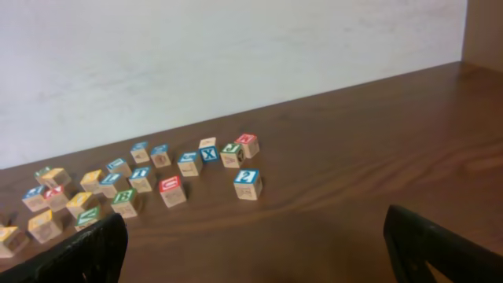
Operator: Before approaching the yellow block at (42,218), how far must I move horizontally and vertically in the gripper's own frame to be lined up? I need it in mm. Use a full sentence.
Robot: In gripper coordinates, pointing the fingers straight at the yellow block at (42,218) calls for a shift of 304 millimeters left and 188 millimeters down.
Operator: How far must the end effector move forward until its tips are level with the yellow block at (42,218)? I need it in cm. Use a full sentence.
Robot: Counting only the direction the gripper points, the yellow block at (42,218) is ahead of the jaw tips by 22 centimeters.
